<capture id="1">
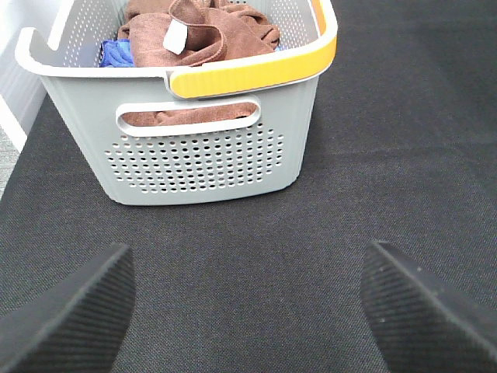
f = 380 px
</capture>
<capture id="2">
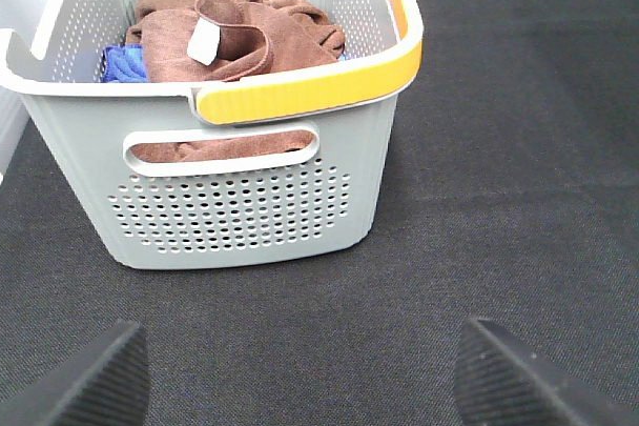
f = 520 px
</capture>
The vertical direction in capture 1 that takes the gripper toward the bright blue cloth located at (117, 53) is up.
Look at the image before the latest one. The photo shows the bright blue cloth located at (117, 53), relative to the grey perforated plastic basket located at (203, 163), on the left.
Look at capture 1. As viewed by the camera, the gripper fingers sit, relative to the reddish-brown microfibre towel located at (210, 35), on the right.
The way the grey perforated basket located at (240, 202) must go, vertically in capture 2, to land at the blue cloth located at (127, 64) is up.
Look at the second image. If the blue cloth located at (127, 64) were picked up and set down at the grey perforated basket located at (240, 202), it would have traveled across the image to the right.
